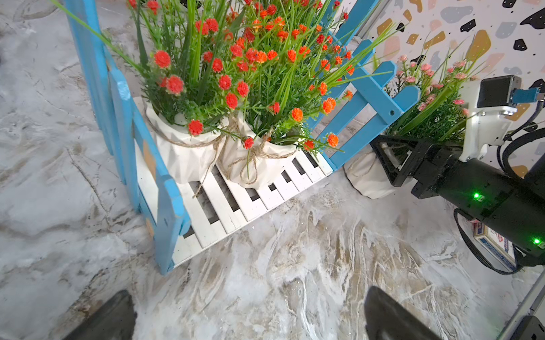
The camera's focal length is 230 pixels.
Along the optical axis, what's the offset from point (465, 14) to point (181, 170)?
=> approximately -36 cm
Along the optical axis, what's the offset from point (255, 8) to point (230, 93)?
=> approximately -6 cm
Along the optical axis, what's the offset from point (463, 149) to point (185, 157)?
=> approximately -8 cm
